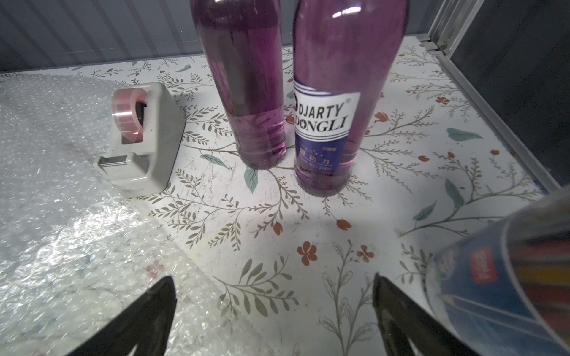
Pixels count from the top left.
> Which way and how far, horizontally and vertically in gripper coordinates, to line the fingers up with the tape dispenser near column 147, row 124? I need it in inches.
Left: 5.2 inches, up: 1.6 inches.
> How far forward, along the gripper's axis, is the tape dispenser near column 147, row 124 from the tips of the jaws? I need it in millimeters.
140 millimeters.
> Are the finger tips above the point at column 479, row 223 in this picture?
No.
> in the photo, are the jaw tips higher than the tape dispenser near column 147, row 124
No.
